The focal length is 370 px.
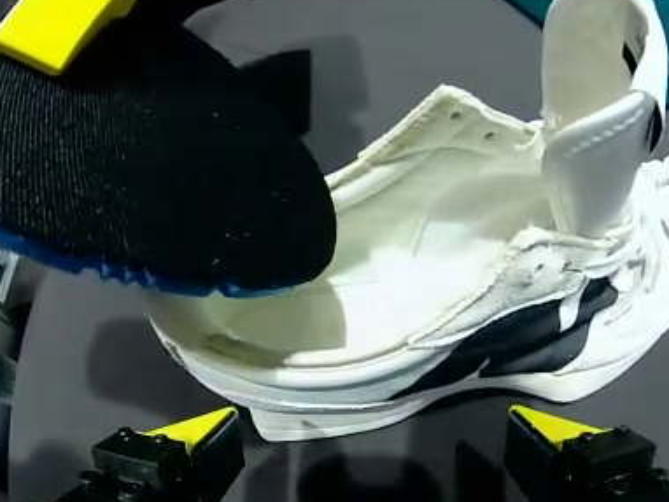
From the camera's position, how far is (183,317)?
105 mm

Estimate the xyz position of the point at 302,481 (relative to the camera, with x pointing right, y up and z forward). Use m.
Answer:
(-0.019, -0.113, 0.158)

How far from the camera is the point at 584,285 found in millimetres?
114

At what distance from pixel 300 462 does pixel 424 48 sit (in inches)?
16.63

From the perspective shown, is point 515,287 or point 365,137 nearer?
point 515,287

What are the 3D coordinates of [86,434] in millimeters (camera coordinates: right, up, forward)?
(-174, -119, 189)

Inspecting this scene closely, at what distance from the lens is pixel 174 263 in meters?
0.06

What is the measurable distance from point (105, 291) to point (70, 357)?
6.1 cm

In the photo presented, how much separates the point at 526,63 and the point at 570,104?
0.32 m

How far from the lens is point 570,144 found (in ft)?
0.21

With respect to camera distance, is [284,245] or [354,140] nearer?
[284,245]

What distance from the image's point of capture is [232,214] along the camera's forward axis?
0.243ft

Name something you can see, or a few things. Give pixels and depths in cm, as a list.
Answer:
- insole (70, 140): 5.1 cm
- shoe (489, 280): 8.5 cm

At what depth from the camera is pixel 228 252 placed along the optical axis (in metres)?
0.07

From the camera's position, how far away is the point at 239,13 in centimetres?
60.8

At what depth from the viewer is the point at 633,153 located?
0.199 feet

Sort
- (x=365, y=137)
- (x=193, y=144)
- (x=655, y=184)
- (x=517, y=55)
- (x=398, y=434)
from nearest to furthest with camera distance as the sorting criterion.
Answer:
1. (x=193, y=144)
2. (x=655, y=184)
3. (x=398, y=434)
4. (x=365, y=137)
5. (x=517, y=55)

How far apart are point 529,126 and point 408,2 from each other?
513 mm
